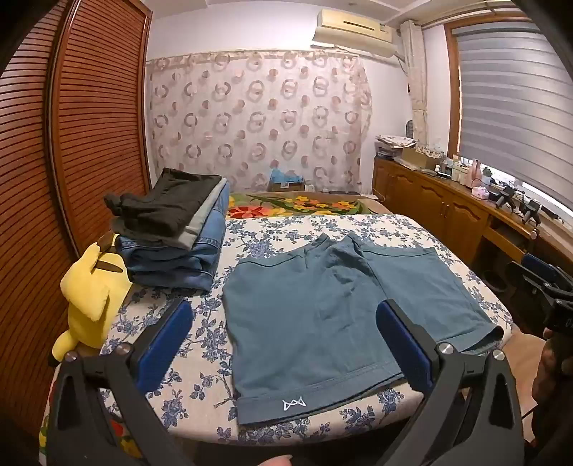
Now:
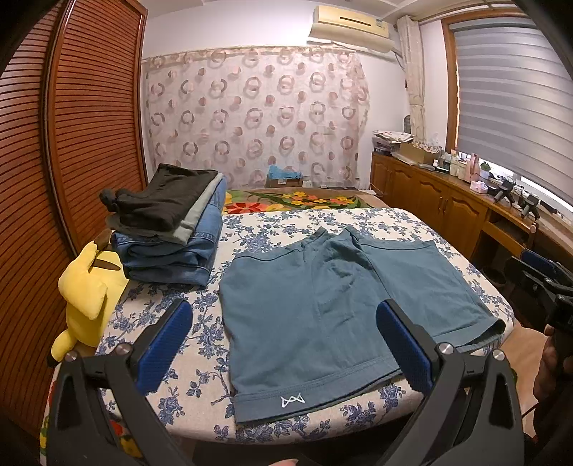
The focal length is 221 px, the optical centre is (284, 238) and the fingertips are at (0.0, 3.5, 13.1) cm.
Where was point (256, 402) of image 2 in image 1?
[258, 405]
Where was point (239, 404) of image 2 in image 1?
[242, 407]
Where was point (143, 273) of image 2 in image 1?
[147, 277]
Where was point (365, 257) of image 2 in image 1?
[366, 264]
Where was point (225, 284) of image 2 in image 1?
[228, 289]
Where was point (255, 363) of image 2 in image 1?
[257, 367]
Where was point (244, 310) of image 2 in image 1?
[247, 315]
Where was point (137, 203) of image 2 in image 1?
[142, 207]
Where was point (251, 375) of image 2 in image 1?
[253, 379]
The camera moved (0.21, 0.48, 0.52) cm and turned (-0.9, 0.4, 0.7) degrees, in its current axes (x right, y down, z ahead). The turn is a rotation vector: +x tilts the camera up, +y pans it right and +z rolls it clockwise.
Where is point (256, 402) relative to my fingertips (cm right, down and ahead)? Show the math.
Same point in image 1: (258, 405)
Lens distortion: too large to triangulate
Depth by eye ≈ 15.9 cm
Right of the camera ≈ -2.6 cm
Down from the camera ≈ 15.0 cm
Offset = (right, down, depth) - fingertips = (-2.6, 15.0, 15.9) - (0.0, 3.5, 13.1) = (-2.6, 11.5, 2.8) cm
If I closed now, would that point be between the fingertips? no
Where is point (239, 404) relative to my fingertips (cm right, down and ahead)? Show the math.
Same point in image 1: (242, 407)
Lens distortion: too large to triangulate
Depth by eye ≈ 15.5 cm
Right of the camera ≈ -4.1 cm
Down from the camera ≈ 15.1 cm
Offset = (right, down, depth) - fingertips = (-4.1, 15.1, 15.5) - (0.0, 3.5, 13.1) = (-4.1, 11.6, 2.4) cm
If I closed now, would that point be between the fingertips? no
